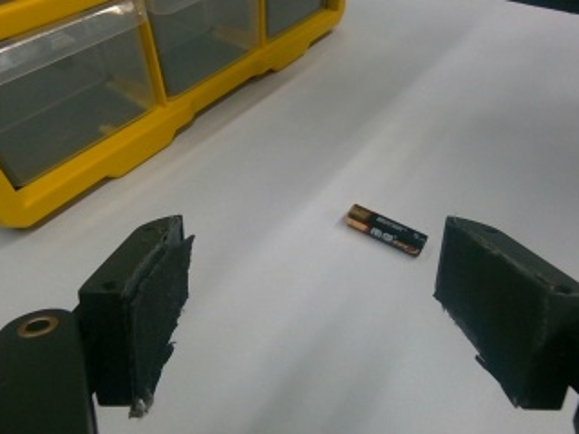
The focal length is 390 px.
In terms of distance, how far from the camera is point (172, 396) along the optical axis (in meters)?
0.185

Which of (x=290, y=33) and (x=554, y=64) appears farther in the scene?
(x=554, y=64)

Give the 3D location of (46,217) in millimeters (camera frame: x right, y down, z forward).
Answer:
(-160, 1, 253)

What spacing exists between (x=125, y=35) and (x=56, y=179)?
3.97 inches

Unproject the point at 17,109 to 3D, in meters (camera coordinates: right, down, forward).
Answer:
(-0.149, -0.059, 0.209)

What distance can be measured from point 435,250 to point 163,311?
0.204m

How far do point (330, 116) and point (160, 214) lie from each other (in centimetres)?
16.7

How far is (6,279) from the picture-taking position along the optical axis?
222 millimetres

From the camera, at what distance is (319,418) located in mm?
182

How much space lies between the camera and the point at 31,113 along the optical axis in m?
0.217

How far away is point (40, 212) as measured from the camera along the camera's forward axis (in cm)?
23.9

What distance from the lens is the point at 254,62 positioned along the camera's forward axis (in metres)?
0.352

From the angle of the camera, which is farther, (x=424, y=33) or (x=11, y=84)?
(x=424, y=33)

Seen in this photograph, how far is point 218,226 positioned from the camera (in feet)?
0.834

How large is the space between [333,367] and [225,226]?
0.362 feet

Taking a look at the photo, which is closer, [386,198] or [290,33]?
[386,198]

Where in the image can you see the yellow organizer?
[31,194]

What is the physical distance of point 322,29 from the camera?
0.416m
